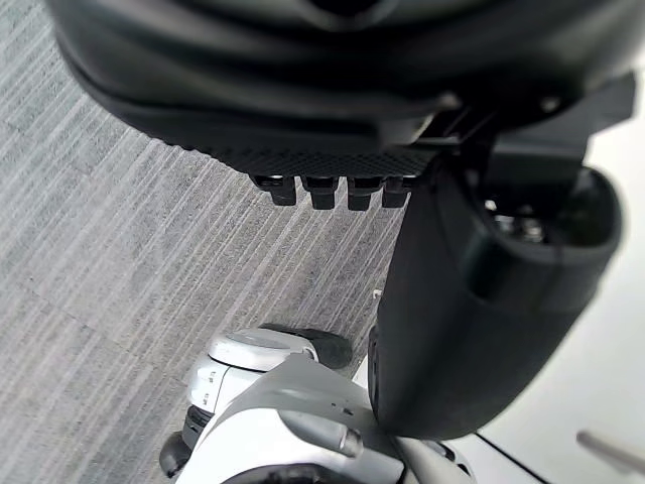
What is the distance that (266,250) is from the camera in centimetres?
61.1

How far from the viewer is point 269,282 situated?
605mm

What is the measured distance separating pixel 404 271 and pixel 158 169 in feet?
2.230

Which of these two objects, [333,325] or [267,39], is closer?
[267,39]

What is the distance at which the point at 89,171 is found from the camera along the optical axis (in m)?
0.582

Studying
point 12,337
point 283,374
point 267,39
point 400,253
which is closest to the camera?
point 267,39

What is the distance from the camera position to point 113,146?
23.34 inches

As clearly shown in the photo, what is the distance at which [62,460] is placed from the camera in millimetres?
536

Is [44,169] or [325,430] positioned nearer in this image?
[325,430]

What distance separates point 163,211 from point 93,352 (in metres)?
0.295

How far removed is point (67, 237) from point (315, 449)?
709 millimetres

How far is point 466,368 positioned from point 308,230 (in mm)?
584

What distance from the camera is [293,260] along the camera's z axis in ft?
2.018

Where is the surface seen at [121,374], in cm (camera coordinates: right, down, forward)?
(-40.7, 22.2, 56.0)

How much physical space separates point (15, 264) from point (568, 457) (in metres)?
0.844

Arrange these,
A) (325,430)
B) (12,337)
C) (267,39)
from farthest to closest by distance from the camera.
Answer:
1. (12,337)
2. (325,430)
3. (267,39)

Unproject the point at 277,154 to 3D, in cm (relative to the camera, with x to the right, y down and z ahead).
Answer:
(-1.2, -2.1, 6.1)

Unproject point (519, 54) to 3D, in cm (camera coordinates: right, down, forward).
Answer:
(2.3, -2.5, 3.7)

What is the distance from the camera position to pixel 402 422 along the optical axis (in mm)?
70

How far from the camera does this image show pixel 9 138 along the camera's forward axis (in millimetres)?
568

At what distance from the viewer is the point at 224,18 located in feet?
0.117

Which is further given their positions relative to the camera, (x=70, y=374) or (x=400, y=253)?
(x=70, y=374)

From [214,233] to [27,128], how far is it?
419 millimetres
